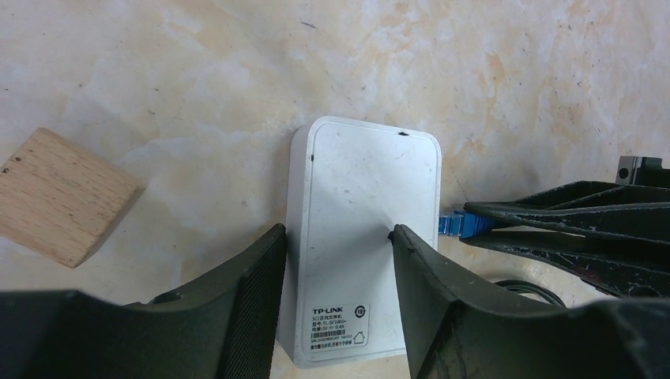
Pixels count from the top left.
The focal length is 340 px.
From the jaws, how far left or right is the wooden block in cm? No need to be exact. left: 8 cm
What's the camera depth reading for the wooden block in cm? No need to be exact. 10 cm
